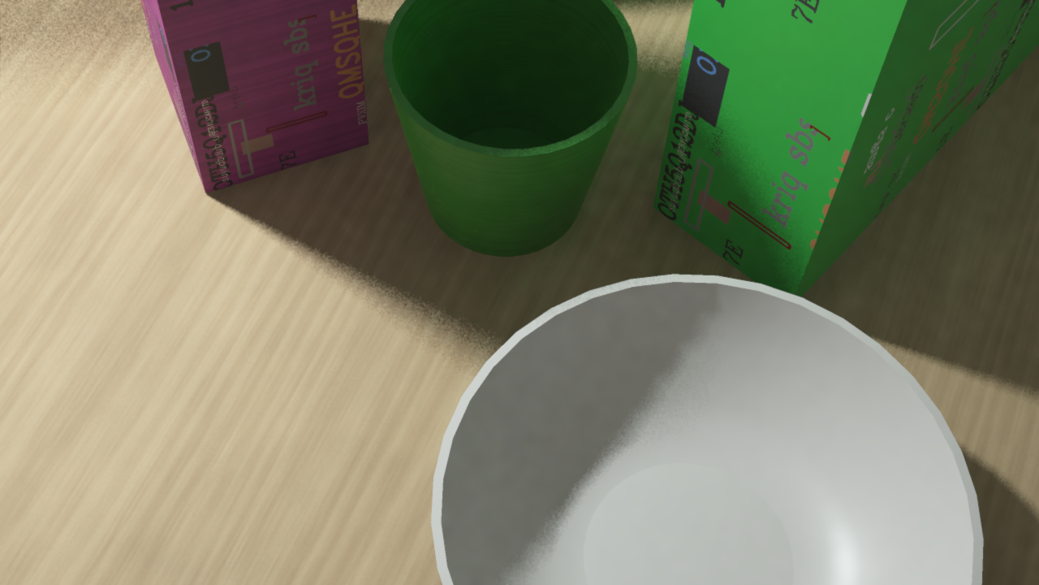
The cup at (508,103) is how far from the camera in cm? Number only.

57.1

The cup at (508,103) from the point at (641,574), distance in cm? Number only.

19.0

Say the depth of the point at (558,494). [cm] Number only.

49.9

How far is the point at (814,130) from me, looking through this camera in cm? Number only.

46.9

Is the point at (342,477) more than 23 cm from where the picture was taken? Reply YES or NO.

YES.

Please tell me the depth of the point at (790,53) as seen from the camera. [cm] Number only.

45.3

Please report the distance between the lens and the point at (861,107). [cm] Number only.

44.7

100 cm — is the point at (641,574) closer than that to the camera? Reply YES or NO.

YES.

